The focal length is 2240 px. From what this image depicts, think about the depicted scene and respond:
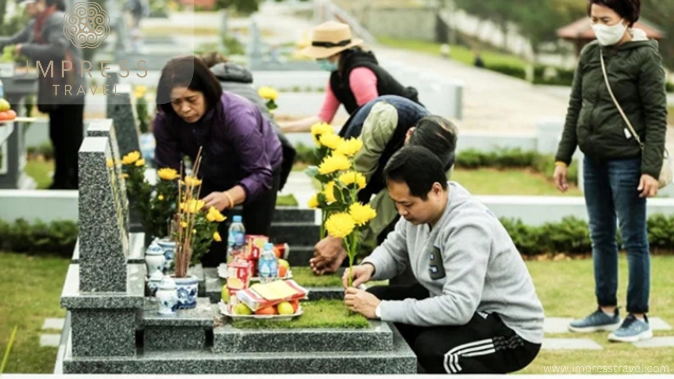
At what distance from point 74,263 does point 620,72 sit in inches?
114

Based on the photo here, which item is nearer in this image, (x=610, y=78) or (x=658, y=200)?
(x=610, y=78)

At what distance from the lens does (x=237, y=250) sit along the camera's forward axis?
9828 mm

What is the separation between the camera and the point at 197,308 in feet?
27.5

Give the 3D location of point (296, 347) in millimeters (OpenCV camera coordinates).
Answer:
(-146, 565, 8023)

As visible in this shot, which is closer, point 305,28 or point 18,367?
point 18,367

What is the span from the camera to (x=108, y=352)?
7.93 meters

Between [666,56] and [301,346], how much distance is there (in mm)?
38966

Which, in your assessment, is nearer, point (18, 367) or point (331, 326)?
point (331, 326)

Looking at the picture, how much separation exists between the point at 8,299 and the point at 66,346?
13.1 ft

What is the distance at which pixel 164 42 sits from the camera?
164ft

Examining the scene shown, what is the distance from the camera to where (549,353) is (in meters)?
10.5

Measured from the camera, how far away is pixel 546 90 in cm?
4700

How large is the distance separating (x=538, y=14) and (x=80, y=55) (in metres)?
53.9

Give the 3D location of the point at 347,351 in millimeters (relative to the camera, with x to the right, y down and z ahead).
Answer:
(37, 582, 8057)

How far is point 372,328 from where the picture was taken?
8085 millimetres

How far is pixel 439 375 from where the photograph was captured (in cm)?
749

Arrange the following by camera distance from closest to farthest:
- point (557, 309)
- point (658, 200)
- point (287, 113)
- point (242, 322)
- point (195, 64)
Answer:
point (242, 322) < point (195, 64) < point (557, 309) < point (658, 200) < point (287, 113)

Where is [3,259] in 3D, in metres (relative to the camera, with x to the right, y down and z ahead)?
(-2.15, 0.45, 14.47)

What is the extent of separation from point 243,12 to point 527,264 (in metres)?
38.7

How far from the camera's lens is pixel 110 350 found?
7921mm

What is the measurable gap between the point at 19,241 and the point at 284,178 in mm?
2997

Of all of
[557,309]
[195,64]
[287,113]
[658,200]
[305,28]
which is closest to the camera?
[195,64]
